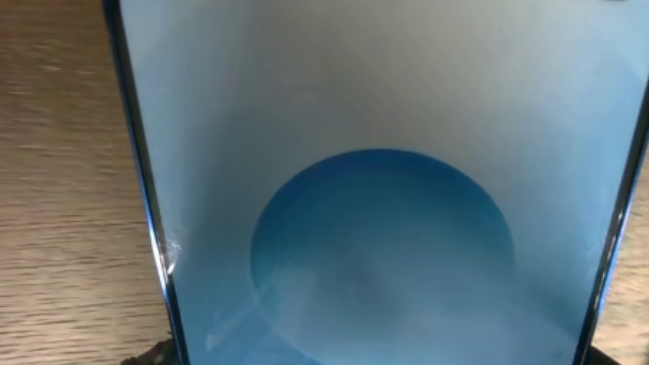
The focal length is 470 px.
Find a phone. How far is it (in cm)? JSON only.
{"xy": [391, 94], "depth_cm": 6.2}
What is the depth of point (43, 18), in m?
0.11
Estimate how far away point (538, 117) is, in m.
0.06
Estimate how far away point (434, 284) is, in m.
0.07
